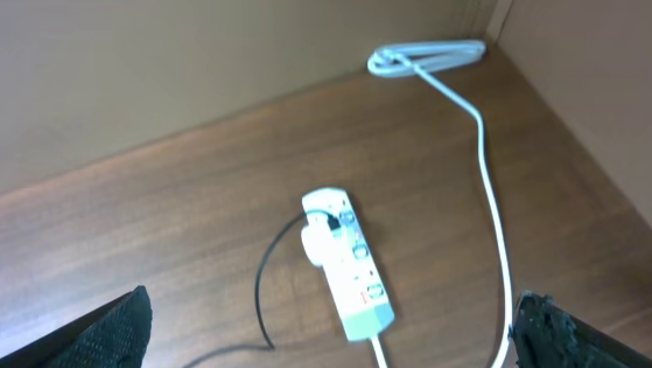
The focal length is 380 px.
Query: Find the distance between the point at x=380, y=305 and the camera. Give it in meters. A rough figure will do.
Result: 0.48 meters
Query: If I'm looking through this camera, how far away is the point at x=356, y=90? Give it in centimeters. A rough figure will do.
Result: 66 centimeters
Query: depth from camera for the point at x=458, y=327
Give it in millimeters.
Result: 477 millimeters
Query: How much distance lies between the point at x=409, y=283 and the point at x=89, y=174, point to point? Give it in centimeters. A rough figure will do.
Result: 54 centimeters
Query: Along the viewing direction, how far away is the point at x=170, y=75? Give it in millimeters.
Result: 554 millimeters
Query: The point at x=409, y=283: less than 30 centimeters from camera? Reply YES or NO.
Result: NO
